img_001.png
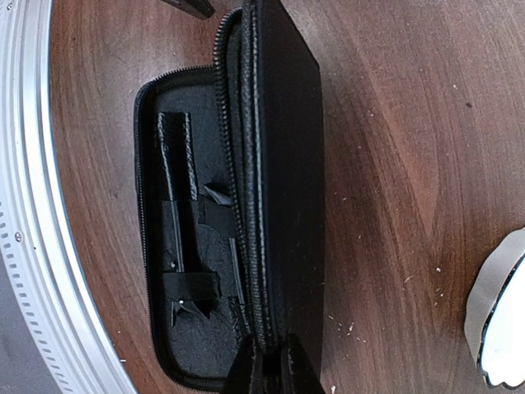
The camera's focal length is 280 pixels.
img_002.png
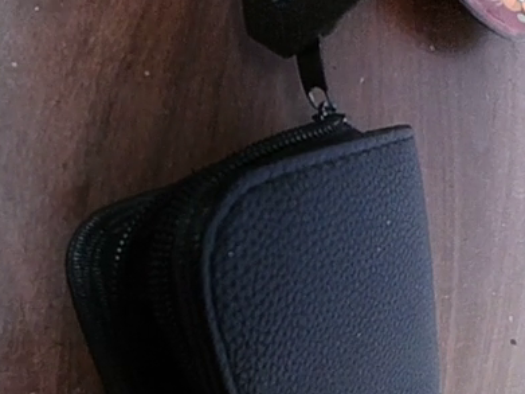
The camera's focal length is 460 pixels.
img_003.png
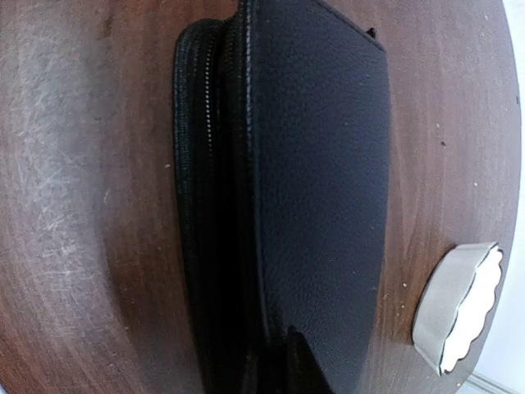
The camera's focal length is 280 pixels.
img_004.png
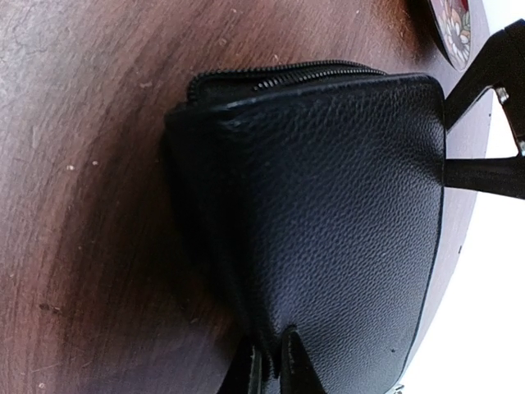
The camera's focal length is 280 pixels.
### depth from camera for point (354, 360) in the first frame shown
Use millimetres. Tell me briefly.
Roughly 179 millimetres.

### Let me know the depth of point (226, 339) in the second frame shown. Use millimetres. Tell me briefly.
Looks like 80 millimetres.

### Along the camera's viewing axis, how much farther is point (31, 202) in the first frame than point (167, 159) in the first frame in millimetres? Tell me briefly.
Around 38 millimetres, I think.

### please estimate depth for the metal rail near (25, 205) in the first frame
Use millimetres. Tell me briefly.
Estimated at 201 millimetres.

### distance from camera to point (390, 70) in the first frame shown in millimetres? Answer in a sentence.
Its depth is about 159 millimetres.

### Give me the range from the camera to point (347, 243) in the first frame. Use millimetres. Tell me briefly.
Roughly 173 millimetres from the viewpoint.

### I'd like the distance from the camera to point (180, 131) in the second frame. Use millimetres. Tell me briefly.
124 millimetres or so.

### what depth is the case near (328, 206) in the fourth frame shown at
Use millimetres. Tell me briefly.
81 millimetres, roughly.

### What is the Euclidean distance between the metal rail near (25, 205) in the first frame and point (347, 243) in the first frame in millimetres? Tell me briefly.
Just about 285 millimetres.

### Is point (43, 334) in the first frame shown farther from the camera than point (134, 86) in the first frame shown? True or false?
true

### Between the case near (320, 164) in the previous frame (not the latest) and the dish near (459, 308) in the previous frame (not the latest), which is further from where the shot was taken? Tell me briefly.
Looks like the dish.

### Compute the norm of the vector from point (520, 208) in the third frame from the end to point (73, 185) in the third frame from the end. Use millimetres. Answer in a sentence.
It's about 225 millimetres.

